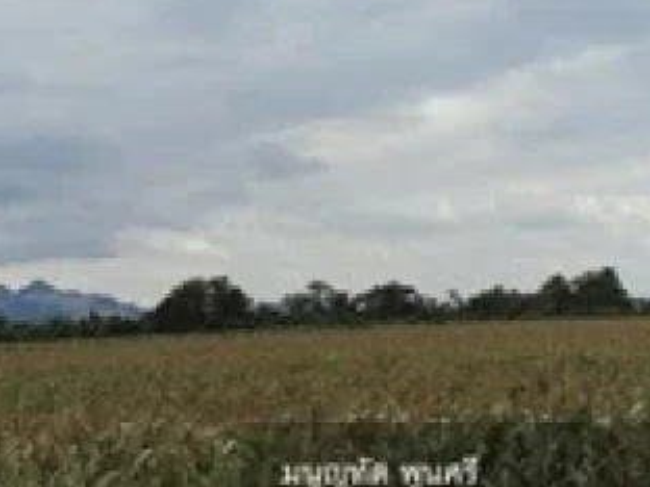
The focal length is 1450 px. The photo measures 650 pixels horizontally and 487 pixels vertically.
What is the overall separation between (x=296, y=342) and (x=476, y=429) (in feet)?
72.6

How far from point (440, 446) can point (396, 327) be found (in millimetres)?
34864

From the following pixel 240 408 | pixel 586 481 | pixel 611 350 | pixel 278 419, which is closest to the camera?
pixel 586 481

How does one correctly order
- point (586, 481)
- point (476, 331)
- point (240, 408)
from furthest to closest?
point (476, 331) > point (240, 408) > point (586, 481)

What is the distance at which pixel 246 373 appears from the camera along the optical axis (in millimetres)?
17588

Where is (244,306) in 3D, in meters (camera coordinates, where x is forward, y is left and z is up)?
(44.27, 2.46, -1.96)

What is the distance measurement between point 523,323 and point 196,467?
3520 centimetres

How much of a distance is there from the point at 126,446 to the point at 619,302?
5078 centimetres

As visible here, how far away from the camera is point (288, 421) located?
8.90 m

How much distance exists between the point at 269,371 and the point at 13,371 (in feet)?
19.9

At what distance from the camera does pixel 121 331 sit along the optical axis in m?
45.5

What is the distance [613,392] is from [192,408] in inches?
130

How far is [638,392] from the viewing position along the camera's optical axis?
1028 cm

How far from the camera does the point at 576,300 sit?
5675 centimetres

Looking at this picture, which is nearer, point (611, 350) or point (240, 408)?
point (240, 408)

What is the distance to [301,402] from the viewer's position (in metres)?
11.5

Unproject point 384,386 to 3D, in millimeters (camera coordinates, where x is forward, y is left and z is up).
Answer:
(13900, -561, -1368)

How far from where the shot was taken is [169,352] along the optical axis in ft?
83.7

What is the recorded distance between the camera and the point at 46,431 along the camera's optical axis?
890 centimetres

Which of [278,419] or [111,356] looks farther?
[111,356]

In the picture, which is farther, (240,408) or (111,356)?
(111,356)

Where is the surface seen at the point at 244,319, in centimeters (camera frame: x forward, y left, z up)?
(4401, 245, -233)

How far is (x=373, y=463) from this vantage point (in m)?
7.52
